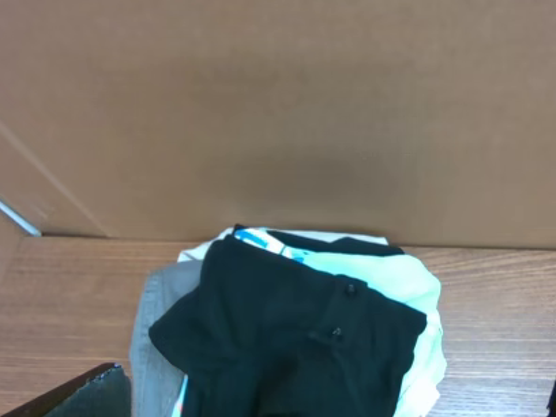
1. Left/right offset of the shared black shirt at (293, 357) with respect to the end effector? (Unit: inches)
left by 1.4
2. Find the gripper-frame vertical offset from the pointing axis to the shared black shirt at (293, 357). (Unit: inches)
down by 6.3
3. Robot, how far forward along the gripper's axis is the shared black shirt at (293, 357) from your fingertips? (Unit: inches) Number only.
7.5
